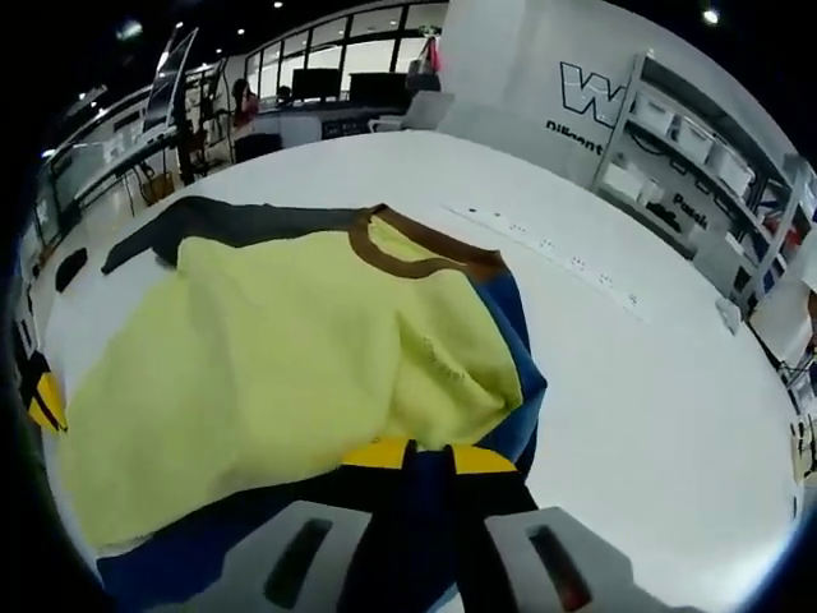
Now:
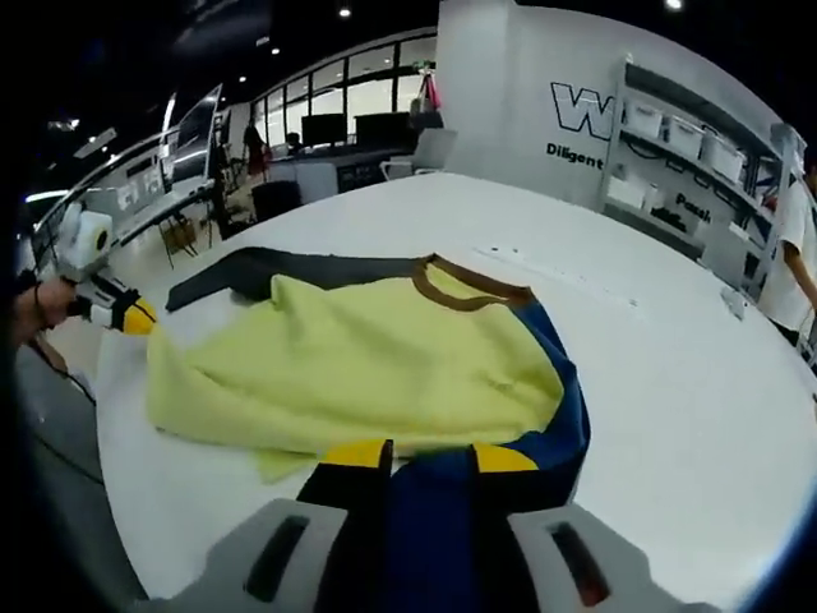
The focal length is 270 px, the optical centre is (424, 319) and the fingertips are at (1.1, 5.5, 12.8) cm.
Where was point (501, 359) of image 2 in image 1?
[449, 342]
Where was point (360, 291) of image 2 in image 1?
[282, 249]
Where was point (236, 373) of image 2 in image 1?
[144, 349]
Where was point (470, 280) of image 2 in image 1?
[423, 238]
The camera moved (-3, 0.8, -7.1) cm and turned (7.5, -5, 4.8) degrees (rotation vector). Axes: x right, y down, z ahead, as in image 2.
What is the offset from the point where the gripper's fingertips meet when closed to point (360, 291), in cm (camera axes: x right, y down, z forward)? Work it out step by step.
In image 1: (282, 249)
Lens distortion: too large to triangulate
Estimated depth ≈ 28.9 cm
Right of the camera ≈ -7.0 cm
Down from the camera ≈ -3.1 cm
From the fingertips = (right, down, depth) - fingertips = (-7.0, -3.1, 28.9) - (1.1, 5.5, 12.8) = (-8.1, -8.6, 16.1) cm
Between the fingers? no
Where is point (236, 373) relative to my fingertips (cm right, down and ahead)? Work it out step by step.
In image 1: (144, 349)
Lens distortion: too large to triangulate
Estimated depth ≈ 19.3 cm
Right of the camera ≈ -16.6 cm
Down from the camera ≈ 4.7 cm
From the fingertips = (right, down, depth) - fingertips = (-16.6, 4.7, 19.3) - (1.1, 5.5, 12.8) = (-17.7, -0.8, 6.5) cm
Between the fingers? no
